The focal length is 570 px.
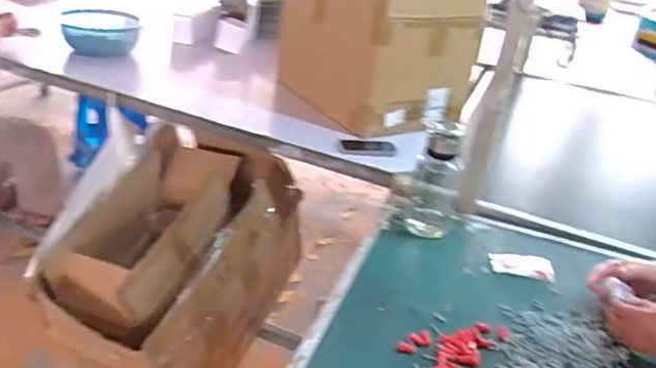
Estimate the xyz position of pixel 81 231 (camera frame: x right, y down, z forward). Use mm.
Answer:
(-618, 117, 1429)

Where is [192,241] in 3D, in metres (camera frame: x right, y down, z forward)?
(-0.344, 0.145, 1.456)

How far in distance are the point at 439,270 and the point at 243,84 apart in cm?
166.2

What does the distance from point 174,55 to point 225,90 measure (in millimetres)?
268

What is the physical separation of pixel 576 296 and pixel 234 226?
2.489 ft

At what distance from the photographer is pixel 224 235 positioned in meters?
1.376

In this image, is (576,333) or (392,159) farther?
(392,159)

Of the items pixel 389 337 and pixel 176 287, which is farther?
pixel 176 287

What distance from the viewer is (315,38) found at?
5.294 feet

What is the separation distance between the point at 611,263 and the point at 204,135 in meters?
1.072

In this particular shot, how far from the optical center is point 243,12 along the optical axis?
6.995ft

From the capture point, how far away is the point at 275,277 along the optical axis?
1644 millimetres

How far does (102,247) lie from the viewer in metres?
1.499

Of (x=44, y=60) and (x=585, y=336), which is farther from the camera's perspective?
(x=44, y=60)

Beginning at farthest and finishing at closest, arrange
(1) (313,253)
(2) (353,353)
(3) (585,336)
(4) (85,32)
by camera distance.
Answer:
1. (1) (313,253)
2. (4) (85,32)
3. (3) (585,336)
4. (2) (353,353)

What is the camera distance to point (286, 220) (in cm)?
159.2

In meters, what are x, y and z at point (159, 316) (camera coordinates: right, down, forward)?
(-0.373, 0.291, 1.274)

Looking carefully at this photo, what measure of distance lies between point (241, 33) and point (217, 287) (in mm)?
1115

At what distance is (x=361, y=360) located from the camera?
2.696ft

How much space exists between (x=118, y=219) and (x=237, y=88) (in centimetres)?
102.7

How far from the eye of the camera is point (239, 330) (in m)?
1.536

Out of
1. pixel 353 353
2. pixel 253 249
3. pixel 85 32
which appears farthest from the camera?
pixel 85 32

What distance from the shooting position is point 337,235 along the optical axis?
249.5 cm
